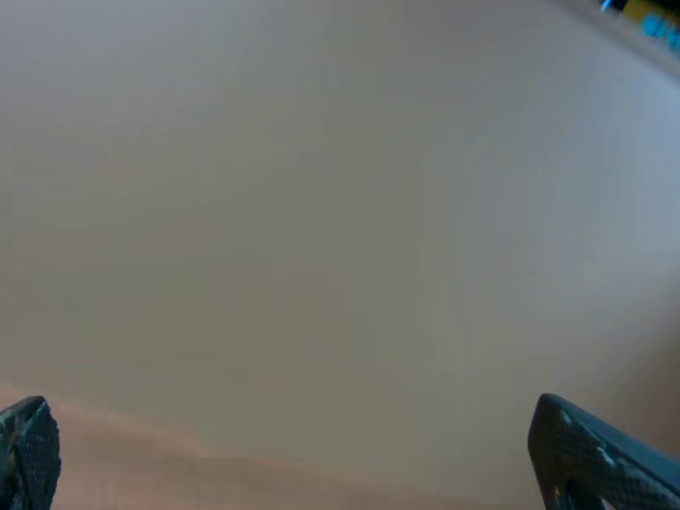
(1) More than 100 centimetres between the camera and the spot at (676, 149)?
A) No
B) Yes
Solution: A
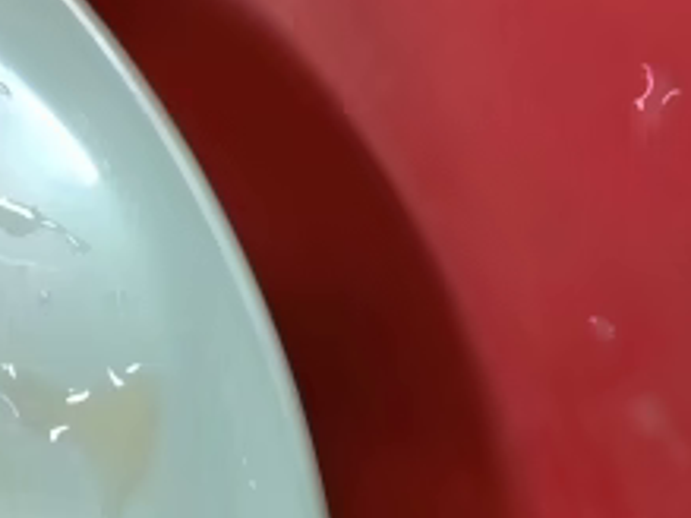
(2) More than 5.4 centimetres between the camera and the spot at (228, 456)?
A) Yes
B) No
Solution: A
